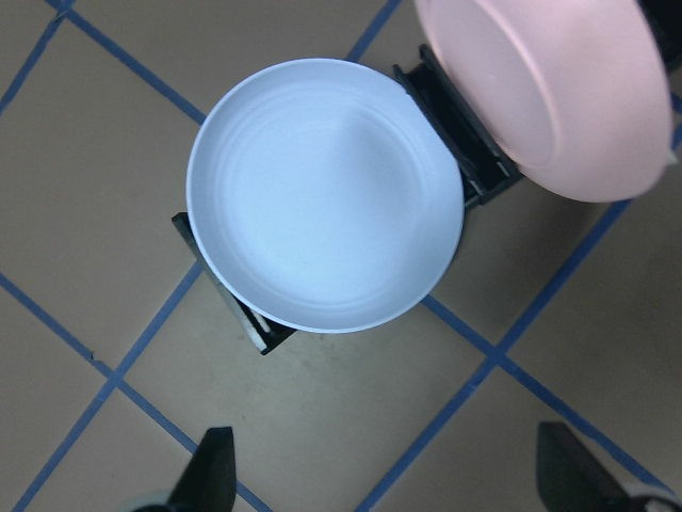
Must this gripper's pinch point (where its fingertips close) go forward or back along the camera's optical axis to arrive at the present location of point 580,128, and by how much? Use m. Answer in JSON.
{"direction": "forward", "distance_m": 0.068}

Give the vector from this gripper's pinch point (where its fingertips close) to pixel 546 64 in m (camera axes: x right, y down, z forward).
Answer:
(0.075, -0.141, 0.054)

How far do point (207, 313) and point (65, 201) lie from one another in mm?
166

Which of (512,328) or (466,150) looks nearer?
(466,150)

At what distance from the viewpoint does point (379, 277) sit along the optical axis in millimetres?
372

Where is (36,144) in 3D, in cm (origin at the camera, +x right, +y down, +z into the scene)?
(-27.9, -10.3, 44.8)

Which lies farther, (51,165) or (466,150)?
(51,165)

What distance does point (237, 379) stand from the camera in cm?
43.6

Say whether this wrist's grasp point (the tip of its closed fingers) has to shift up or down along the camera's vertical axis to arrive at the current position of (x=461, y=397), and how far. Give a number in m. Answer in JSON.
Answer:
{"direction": "down", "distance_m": 0.058}

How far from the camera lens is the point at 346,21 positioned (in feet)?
1.333

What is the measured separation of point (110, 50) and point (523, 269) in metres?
0.401

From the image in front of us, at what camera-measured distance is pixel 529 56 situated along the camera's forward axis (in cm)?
21.7

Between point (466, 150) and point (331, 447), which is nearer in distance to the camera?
point (466, 150)

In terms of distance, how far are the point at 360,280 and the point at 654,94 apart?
8.78 inches

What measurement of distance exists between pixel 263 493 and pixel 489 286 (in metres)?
0.269

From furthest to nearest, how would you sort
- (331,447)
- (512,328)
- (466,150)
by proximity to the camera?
(331,447), (512,328), (466,150)

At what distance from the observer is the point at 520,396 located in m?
0.405

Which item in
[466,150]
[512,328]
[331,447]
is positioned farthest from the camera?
[331,447]

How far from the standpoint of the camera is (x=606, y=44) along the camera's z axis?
196 mm

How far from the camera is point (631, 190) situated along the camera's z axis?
0.244 metres

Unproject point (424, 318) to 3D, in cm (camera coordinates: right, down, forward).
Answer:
(6.7, 5.0, 41.1)

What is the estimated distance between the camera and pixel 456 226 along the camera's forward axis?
1.173ft

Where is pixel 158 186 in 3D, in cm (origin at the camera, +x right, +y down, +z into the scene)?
(-16.3, -6.3, 43.5)

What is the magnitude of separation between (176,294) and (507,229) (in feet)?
0.948

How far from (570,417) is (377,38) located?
13.61 inches

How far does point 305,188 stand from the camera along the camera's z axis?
14.96 inches

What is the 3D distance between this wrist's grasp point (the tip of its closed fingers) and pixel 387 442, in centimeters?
28.1
